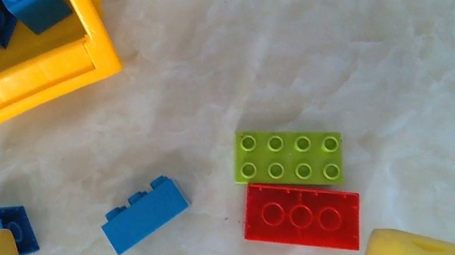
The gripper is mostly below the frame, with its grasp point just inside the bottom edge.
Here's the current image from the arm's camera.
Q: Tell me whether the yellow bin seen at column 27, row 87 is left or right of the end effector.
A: Should be left.
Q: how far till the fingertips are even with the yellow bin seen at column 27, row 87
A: 0.132 meters along the approach axis.
